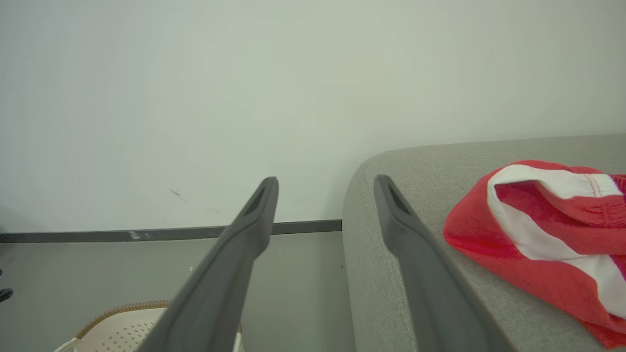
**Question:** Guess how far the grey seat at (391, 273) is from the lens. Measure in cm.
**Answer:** 26 cm

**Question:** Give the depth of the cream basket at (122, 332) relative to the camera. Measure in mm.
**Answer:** 427 mm

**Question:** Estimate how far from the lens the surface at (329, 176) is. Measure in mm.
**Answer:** 609 mm

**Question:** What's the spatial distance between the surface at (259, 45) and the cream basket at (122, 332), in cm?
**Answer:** 59 cm

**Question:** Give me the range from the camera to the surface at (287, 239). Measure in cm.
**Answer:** 70 cm

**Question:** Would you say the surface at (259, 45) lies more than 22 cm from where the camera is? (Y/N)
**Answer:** Y

